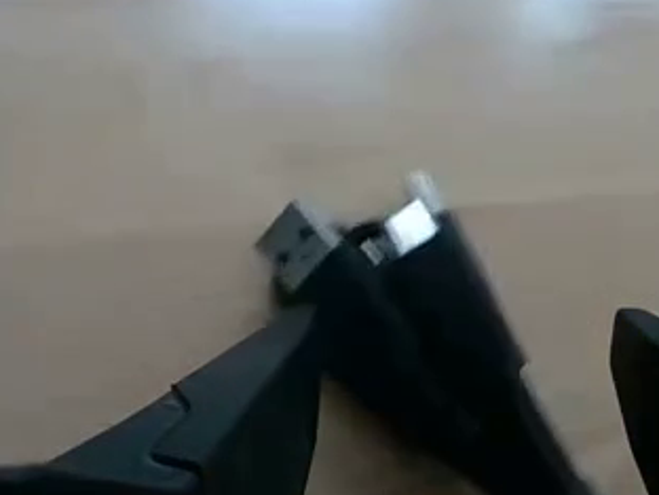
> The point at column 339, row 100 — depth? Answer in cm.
It's roughly 16.5 cm from the lens.
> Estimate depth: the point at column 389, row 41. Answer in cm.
It's 18.0 cm away.
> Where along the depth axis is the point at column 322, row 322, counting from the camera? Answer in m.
0.128 m from the camera.
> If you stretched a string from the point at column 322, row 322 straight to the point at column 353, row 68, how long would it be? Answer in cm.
Looks like 7.4 cm.
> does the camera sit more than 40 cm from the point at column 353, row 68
no
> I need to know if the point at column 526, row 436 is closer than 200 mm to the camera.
yes
